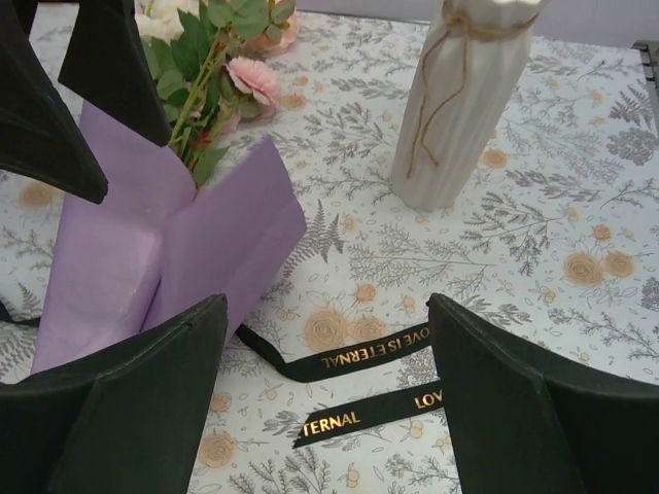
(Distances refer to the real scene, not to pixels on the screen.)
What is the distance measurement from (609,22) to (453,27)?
45.6 centimetres

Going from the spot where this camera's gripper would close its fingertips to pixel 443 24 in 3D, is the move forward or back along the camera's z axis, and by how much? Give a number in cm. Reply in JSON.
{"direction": "forward", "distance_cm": 12.9}

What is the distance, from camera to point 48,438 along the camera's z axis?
57 millimetres

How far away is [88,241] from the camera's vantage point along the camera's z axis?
0.38 meters

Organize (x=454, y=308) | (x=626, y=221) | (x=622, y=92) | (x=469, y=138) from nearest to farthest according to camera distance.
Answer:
(x=454, y=308) < (x=469, y=138) < (x=626, y=221) < (x=622, y=92)

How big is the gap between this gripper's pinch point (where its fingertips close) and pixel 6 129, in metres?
0.16

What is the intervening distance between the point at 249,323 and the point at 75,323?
15.3 centimetres

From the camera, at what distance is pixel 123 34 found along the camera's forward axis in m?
0.24

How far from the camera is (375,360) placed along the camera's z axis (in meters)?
0.38

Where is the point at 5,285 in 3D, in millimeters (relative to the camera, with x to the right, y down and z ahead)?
(-334, 35, 412)

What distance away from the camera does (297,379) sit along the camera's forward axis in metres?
0.37

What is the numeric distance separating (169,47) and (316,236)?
29.1cm

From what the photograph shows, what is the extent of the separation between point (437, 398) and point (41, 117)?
0.35 m

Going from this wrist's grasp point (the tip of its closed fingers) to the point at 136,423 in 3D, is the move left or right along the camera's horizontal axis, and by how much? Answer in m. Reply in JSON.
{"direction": "left", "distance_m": 0.038}

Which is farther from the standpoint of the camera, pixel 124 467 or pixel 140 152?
pixel 140 152

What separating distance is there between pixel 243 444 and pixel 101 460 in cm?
31.4

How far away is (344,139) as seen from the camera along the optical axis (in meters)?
0.49

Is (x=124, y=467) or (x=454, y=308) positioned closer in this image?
(x=124, y=467)

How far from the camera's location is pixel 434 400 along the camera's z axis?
1.203 ft

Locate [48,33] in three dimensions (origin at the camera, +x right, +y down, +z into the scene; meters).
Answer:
(-0.402, -0.312, 0.573)

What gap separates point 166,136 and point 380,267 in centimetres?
24.1

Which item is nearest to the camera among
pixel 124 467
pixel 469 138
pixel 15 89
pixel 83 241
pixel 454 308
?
pixel 124 467

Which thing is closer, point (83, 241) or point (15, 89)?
point (15, 89)

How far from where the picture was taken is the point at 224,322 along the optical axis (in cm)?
14.7

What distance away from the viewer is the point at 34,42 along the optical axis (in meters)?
0.56

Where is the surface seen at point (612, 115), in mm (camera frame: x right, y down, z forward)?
(364, -175, 515)

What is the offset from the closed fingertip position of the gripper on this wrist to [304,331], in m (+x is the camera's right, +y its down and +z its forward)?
(-0.024, 0.059, 0.245)
